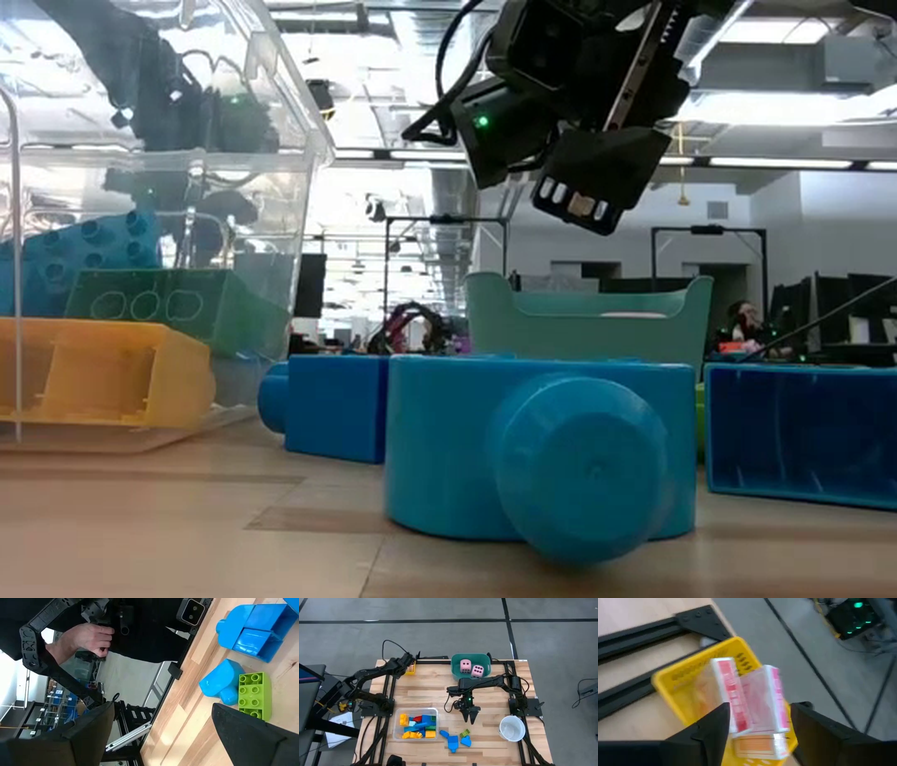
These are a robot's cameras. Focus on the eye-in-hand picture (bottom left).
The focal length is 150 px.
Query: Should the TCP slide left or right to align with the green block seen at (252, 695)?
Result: Right.
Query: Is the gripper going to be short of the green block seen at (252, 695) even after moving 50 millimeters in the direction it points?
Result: Yep.
